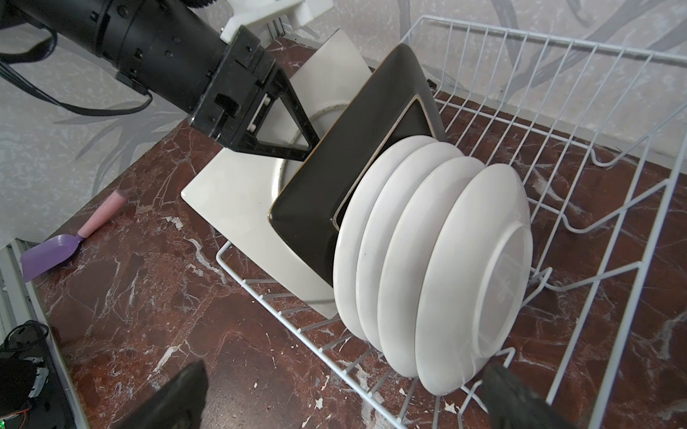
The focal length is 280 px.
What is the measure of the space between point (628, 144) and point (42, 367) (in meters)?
0.884

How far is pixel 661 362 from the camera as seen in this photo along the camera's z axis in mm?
280

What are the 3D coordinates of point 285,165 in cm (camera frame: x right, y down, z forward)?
(-5.0, -3.9, 23.8)

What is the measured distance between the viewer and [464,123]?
0.471 meters

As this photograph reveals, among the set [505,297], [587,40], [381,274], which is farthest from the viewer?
[587,40]

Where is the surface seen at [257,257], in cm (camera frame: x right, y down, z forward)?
(-7.6, 3.5, 24.5)

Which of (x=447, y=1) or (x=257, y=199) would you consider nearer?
(x=257, y=199)

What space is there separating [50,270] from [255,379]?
0.458 m

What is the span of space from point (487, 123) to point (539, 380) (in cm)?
34.9

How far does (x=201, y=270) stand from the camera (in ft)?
1.428

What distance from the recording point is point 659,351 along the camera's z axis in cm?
28.4

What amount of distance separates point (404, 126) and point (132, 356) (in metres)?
0.461

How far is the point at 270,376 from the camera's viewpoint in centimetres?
34.4

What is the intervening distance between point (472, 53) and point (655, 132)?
0.269 m

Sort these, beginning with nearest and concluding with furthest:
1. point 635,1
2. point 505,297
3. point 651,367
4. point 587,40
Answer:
1. point 505,297
2. point 651,367
3. point 635,1
4. point 587,40

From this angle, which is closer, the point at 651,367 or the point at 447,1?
the point at 651,367

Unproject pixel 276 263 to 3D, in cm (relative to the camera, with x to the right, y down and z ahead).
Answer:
(-6.1, 4.3, 25.6)

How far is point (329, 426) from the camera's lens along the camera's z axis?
307 mm

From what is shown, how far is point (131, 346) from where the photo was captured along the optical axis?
1.304 feet

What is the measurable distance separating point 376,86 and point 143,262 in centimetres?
46.4

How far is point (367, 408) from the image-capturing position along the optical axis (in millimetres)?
308

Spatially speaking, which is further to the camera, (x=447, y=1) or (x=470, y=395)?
(x=447, y=1)

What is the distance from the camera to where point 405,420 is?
0.296 m
